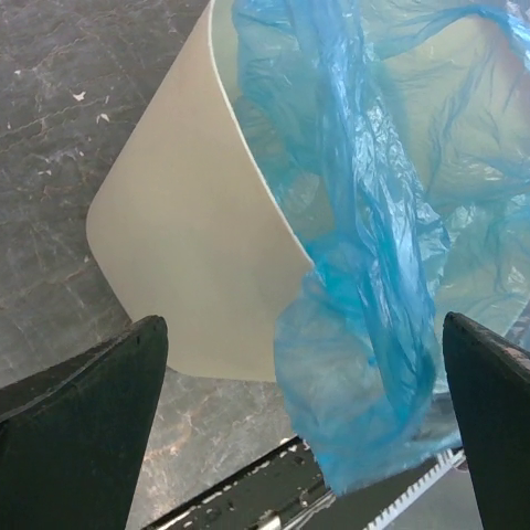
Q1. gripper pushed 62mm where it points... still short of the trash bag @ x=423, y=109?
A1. yes

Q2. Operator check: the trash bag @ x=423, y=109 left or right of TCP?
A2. Looks like right.

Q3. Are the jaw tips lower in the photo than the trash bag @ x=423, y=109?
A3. Yes.

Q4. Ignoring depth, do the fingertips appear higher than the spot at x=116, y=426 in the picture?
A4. Yes.

